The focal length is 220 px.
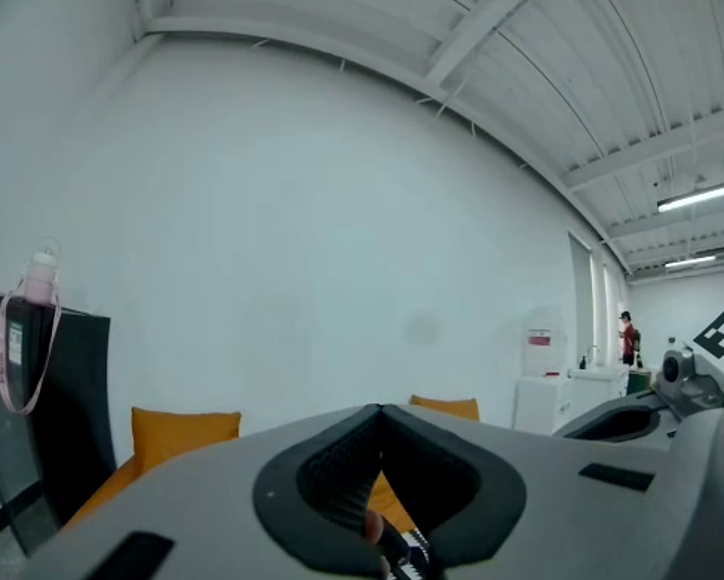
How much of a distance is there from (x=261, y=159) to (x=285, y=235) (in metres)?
0.366

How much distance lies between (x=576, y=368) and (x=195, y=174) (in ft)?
10.486

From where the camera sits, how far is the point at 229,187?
2.593ft

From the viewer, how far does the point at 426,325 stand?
1024 millimetres

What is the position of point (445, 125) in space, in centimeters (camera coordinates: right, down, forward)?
(57.7, -117.7, 132.9)

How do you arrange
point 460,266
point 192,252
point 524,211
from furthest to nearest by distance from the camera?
point 524,211, point 460,266, point 192,252

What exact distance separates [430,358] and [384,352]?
0.251 m

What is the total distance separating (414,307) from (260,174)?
0.891m

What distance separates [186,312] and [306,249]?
501mm

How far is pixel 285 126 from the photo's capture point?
2.967 ft

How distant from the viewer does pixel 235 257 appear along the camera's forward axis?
77.3 cm

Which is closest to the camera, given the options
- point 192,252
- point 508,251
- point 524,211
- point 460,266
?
point 192,252

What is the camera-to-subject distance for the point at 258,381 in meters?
0.742

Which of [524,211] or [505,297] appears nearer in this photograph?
[505,297]

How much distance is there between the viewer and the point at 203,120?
76.5cm

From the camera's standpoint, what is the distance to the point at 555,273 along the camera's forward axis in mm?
1628

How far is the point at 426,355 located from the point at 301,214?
836 millimetres

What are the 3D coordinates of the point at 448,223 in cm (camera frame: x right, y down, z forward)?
(48.0, -37.7, 117.3)

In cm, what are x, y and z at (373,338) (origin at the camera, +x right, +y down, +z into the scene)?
(4.6, 20.5, 92.1)

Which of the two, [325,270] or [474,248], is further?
[474,248]

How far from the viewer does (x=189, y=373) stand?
656mm

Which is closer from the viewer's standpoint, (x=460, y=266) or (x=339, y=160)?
(x=339, y=160)

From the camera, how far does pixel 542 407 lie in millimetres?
1004
